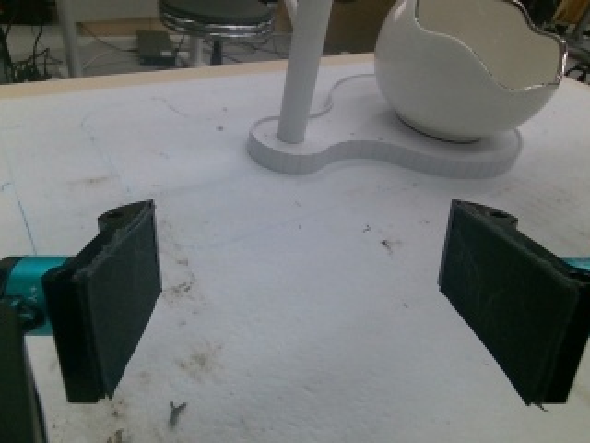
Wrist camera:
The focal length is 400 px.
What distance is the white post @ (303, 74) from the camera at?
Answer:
25.6 centimeters
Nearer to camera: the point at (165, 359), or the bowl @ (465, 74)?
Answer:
the point at (165, 359)
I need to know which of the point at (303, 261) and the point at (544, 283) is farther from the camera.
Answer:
the point at (303, 261)
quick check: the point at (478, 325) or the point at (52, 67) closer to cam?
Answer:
the point at (478, 325)
